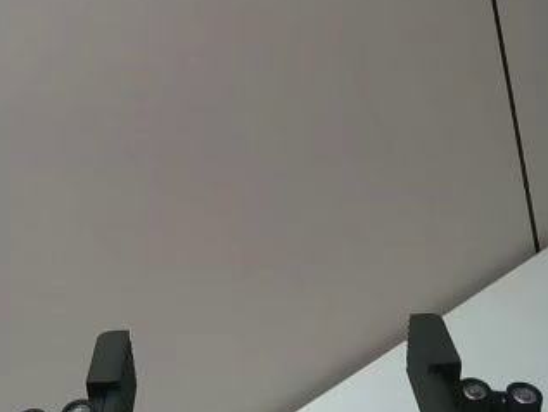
Input: How far into the scene is the spot at [201, 333], counting from the camera? (in centimetres) No need to be exact. Leave out the unit.
Output: 41
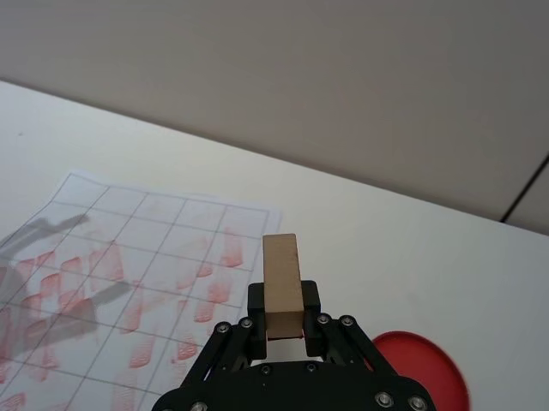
Input: How far into the scene is the spot at [199, 129], counting from the camera? (in centimetres) No need to be exact. Leave out the unit.
Output: 40
